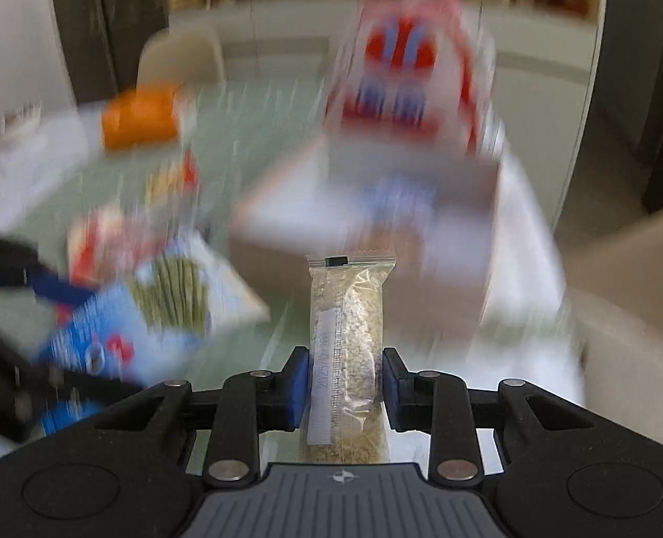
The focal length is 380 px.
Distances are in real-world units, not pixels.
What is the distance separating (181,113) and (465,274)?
21.50 inches

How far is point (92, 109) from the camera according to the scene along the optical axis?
868 millimetres

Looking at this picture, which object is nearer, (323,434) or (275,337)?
(323,434)

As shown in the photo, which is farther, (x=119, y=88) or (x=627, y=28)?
(x=627, y=28)

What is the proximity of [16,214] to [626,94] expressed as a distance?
353.1 centimetres

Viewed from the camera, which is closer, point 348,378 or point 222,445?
point 222,445

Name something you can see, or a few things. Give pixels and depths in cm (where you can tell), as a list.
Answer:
- clear grain bar (349, 345)
- box (458, 246): 35.3 cm

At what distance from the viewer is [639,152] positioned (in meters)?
2.167

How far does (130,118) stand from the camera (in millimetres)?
553

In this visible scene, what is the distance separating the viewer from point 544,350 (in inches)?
9.87

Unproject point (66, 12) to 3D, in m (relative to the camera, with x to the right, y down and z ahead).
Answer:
(-1.444, -1.367, 1.372)

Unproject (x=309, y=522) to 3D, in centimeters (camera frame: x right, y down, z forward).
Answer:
(-0.3, 3.6, 4.6)

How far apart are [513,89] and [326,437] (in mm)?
1395

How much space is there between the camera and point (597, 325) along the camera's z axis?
0.261m

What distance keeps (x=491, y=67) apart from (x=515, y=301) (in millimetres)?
259

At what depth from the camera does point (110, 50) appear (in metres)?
1.485

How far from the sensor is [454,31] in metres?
0.342

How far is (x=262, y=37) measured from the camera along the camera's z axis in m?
1.297
